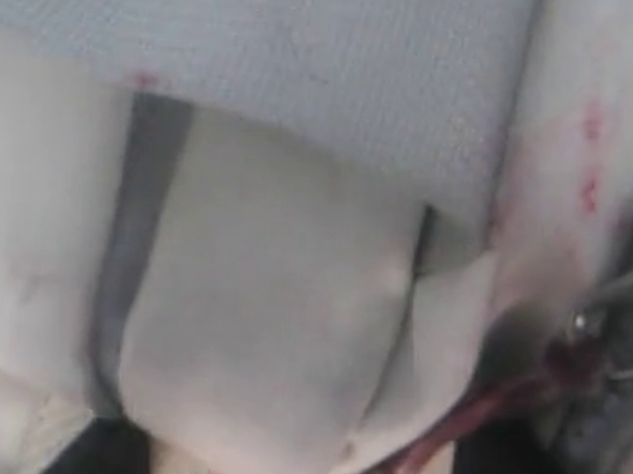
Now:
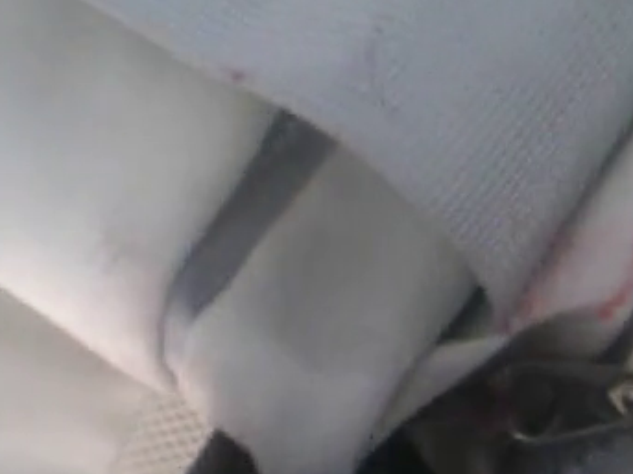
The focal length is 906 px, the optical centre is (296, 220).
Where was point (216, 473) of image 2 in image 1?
on the gripper
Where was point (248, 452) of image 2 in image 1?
on the gripper
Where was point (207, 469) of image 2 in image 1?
on the gripper
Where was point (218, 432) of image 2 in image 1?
on the gripper
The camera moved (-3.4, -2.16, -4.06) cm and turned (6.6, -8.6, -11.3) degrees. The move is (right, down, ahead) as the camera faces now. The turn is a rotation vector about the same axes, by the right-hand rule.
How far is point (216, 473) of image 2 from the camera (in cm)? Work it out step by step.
Same point in image 1: it moves with the camera, so can't triangulate
Depth ≈ 9.5 cm
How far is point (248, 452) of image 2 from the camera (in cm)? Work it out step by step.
Same point in image 1: it moves with the camera, so can't triangulate
Depth ≈ 9.9 cm
